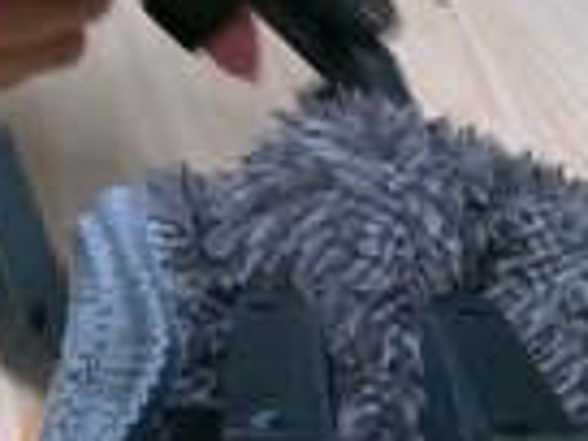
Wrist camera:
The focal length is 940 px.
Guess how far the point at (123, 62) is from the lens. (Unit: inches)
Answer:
13.0
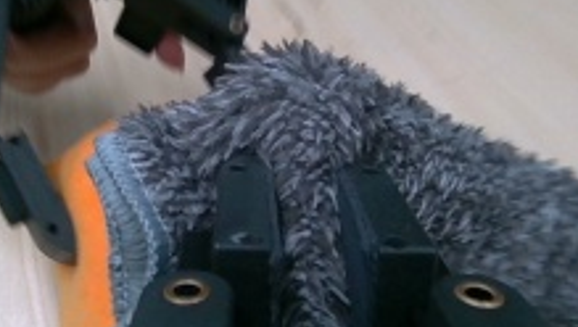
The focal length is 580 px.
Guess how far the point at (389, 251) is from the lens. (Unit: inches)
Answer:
2.9
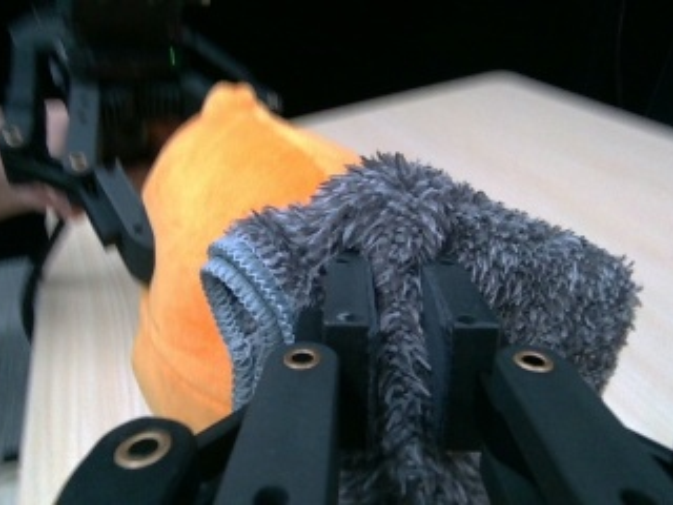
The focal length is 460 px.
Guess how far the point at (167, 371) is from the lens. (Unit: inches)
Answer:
5.3
